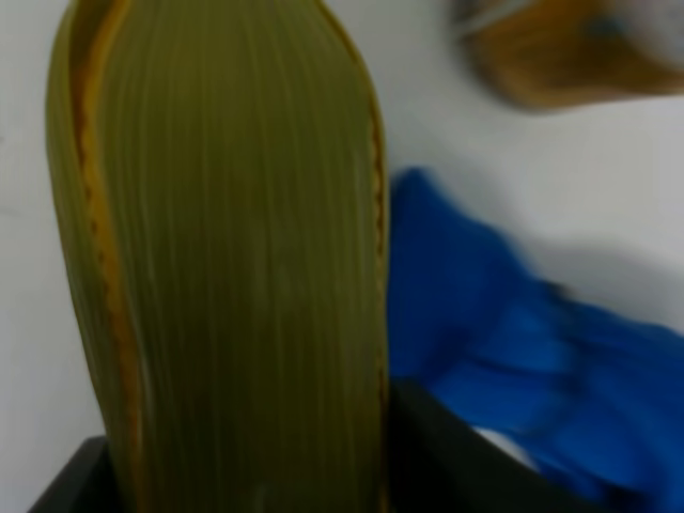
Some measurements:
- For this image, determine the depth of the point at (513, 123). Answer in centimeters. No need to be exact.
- 28 cm
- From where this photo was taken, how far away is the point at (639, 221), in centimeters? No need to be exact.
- 29 cm
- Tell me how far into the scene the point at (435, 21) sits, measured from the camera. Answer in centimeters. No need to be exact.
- 27 cm
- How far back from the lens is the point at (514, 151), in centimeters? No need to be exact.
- 28 cm
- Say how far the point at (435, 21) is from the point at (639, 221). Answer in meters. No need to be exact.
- 0.13 m
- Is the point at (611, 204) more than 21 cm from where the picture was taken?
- yes
